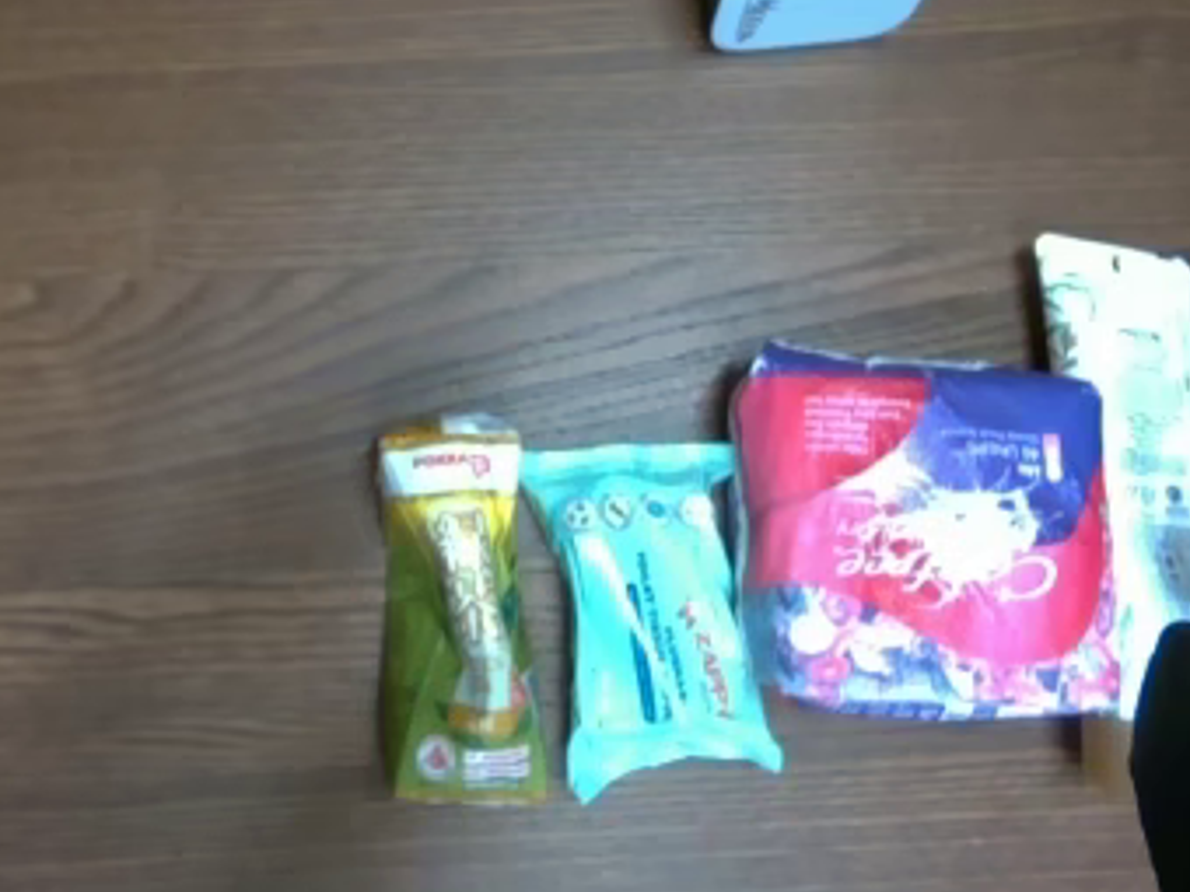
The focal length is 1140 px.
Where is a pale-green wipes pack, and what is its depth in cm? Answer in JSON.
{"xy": [624, 494], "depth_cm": 43.2}
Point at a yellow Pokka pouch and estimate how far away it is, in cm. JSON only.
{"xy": [460, 715], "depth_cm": 39.5}
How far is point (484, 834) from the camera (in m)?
0.427
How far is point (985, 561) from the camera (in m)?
0.398
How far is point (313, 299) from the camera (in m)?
0.466
